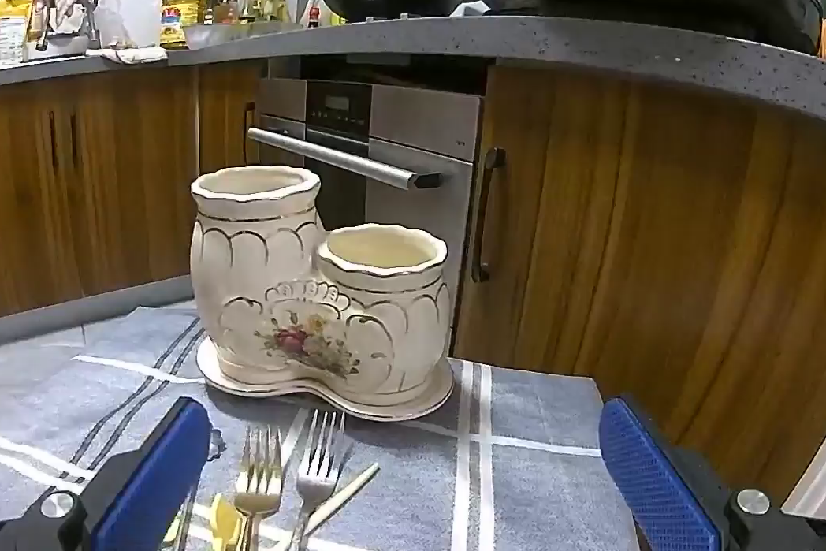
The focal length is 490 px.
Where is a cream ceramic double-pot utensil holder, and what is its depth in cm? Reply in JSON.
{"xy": [342, 315], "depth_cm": 27.6}
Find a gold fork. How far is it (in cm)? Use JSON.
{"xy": [258, 486], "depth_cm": 25.4}
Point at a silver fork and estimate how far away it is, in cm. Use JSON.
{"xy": [320, 461], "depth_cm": 28.0}
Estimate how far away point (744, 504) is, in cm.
6.0
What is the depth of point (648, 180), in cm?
37.2
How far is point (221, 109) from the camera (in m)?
1.104
